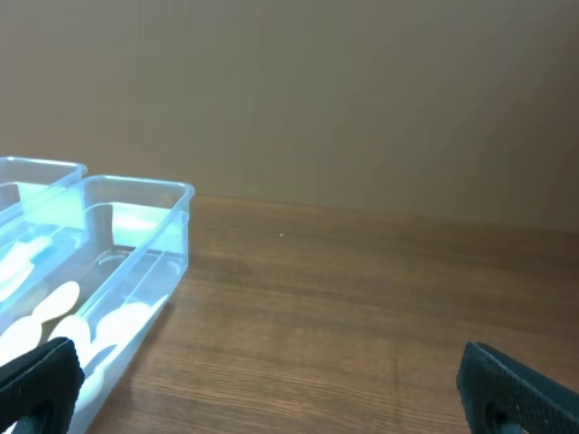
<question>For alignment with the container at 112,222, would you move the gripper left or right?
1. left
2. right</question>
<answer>1</answer>
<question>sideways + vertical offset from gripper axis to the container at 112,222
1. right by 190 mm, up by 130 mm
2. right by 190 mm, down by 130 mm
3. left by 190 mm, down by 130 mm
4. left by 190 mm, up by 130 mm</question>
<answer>3</answer>
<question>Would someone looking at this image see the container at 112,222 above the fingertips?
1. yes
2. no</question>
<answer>1</answer>
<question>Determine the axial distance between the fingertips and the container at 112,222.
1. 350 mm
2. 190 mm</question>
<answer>1</answer>
